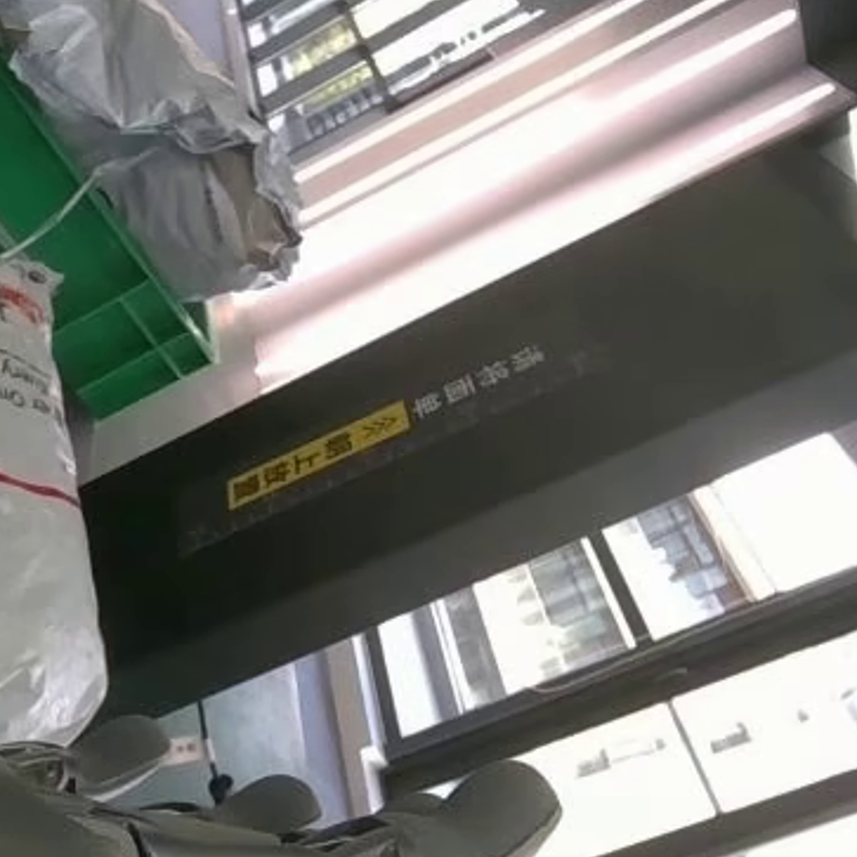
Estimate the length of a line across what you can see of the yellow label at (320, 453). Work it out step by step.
True size ≈ 9.4 cm
Edge pixels: (228, 496), (406, 414)
Apparent size = √((406 − 228)² + (496 − 414)²) = 196 px
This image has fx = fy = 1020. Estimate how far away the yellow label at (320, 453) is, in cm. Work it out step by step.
Distance from the camera = focal length × true size / apparent size = 1020 × 9.4 / 196 = 48.9 cm
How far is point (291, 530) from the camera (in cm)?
46.8
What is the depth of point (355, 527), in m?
0.45
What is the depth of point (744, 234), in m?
0.43
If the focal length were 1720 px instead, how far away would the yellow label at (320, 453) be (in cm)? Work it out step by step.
Distance from the camera = focal length × true size / apparent size = 1720 × 9.4 / 196 = 82.5 cm
